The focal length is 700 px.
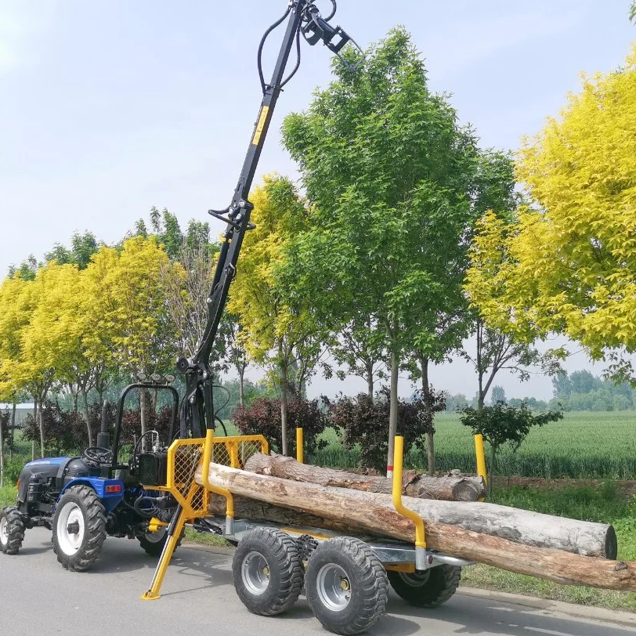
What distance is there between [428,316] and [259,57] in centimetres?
514

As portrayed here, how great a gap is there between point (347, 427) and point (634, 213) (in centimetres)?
1007

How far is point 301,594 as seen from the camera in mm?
7273

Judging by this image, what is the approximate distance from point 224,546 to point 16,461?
20235 millimetres

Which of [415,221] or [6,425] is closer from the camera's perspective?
[415,221]

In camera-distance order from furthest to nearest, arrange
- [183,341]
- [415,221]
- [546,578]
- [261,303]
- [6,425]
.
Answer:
[6,425], [183,341], [261,303], [415,221], [546,578]

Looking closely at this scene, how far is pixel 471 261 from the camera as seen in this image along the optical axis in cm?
1159

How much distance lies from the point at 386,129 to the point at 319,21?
3.00 meters

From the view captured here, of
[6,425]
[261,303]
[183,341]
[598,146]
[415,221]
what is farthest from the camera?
[6,425]

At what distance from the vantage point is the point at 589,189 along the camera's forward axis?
9.16 m

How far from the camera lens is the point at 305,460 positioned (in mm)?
20534

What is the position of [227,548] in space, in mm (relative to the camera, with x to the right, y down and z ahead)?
(-1302, 3319, 10106)

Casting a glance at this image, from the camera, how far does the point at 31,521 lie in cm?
984

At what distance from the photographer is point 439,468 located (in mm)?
21109

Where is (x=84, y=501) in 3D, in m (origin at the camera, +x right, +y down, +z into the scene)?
(-2.82, 2.22, 8.49)

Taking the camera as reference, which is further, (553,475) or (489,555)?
(553,475)

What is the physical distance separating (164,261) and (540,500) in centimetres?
1046

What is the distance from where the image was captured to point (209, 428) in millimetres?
8879

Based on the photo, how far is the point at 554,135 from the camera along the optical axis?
33.2ft

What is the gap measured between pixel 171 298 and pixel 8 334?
633 centimetres

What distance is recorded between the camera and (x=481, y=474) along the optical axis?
6757mm

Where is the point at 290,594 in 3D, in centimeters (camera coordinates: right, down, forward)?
(-25, 252, 642)

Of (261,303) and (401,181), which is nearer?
(401,181)
